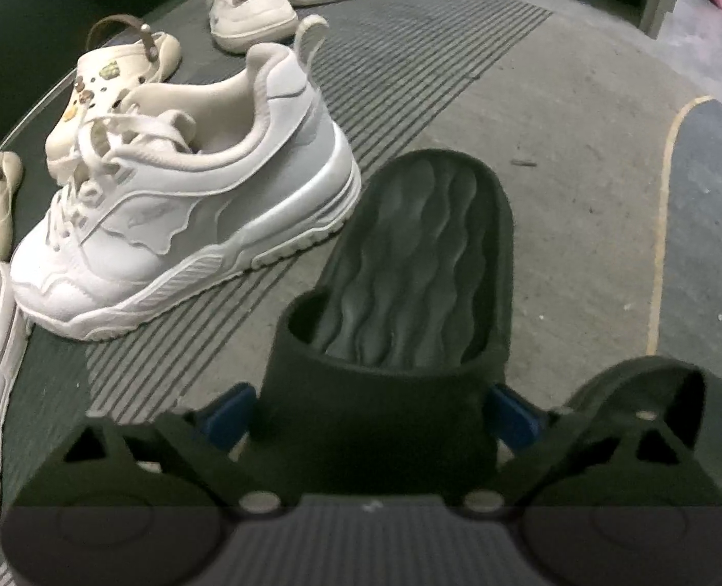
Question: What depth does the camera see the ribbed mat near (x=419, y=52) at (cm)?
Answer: 31.3

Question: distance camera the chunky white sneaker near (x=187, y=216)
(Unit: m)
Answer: 0.196

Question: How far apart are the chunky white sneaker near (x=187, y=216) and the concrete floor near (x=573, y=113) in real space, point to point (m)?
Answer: 0.302

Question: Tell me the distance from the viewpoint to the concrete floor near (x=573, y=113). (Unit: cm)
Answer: 26.0

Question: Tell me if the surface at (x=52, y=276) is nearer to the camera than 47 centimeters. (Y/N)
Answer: Y.

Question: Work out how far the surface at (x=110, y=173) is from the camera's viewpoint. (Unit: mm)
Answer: 171

